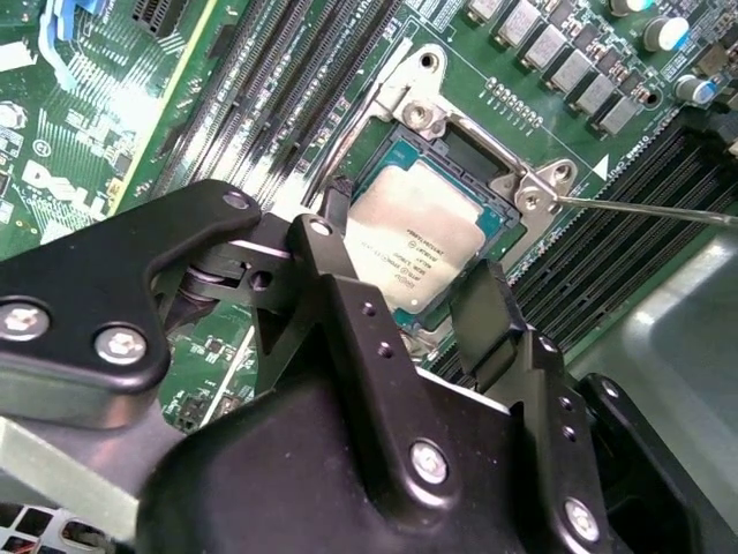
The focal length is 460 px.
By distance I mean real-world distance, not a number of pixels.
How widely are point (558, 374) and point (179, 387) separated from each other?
0.480 feet

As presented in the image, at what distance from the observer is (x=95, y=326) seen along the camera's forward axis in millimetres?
63

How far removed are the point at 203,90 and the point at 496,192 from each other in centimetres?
9.3

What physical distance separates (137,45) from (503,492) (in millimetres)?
142

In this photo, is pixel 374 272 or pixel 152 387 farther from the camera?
pixel 374 272

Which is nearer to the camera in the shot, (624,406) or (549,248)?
(624,406)

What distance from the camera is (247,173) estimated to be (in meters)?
0.142

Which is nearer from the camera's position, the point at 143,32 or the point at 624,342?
the point at 143,32

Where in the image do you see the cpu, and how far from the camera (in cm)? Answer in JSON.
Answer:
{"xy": [420, 231], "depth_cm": 14.8}

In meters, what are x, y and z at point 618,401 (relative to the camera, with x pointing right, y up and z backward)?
(0.062, -0.031, -0.112)

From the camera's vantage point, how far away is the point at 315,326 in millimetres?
91

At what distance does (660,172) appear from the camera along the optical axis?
0.145 meters

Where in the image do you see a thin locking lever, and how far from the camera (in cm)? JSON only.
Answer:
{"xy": [657, 211], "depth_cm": 11.5}

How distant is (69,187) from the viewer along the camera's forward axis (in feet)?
0.474

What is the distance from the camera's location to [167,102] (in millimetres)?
103

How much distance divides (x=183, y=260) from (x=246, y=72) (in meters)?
0.067

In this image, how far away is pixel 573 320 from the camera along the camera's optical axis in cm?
17.2

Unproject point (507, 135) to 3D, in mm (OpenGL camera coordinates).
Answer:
(43, 42, -140)

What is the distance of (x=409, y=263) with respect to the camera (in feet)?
0.502
